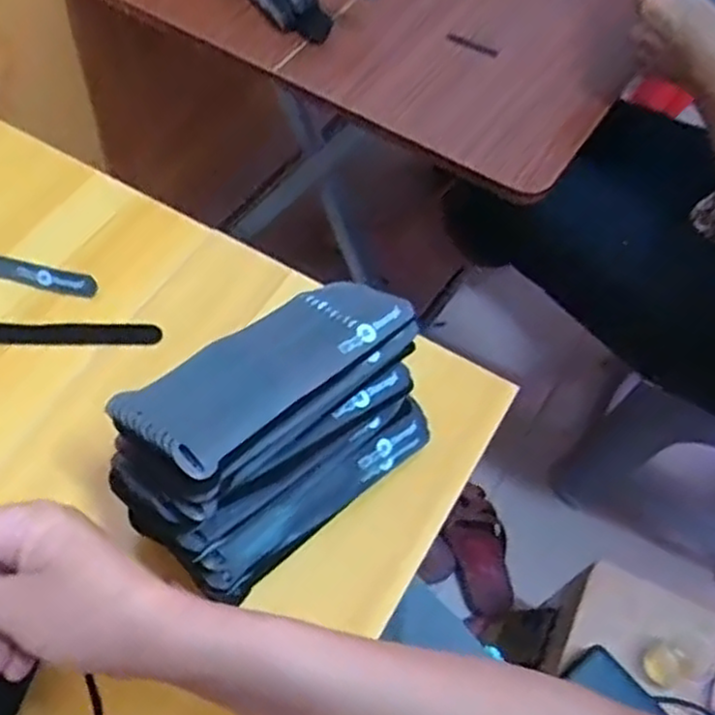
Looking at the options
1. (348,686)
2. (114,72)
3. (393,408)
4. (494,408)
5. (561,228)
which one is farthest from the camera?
(114,72)

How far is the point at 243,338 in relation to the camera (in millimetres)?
476

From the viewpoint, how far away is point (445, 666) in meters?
0.355

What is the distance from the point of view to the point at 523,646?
0.915m

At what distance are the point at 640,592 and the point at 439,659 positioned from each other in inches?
20.24

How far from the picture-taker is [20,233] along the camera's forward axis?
26.53 inches

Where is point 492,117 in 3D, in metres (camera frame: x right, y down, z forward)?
(0.144, -0.259, 0.871)

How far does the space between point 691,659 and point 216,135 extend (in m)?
0.802

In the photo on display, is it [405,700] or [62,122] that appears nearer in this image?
[405,700]

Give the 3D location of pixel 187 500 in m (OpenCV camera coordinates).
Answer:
(-0.095, 0.080, 0.405)

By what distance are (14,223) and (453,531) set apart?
2.187 ft

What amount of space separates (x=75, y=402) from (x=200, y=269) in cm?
18.3

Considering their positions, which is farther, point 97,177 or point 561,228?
point 561,228

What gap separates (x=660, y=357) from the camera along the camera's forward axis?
2.675 feet

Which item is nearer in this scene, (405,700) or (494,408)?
(405,700)

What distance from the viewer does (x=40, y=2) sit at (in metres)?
0.834

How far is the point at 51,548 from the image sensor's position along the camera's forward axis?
0.319m

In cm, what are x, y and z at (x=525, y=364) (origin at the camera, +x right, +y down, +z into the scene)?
(29.5, 1.6, 138.4)

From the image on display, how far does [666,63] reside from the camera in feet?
2.417

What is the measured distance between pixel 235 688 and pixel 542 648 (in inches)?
26.32

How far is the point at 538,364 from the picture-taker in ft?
4.479

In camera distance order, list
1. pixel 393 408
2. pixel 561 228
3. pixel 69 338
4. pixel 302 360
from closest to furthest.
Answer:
pixel 302 360, pixel 393 408, pixel 69 338, pixel 561 228

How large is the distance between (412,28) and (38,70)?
1.403ft
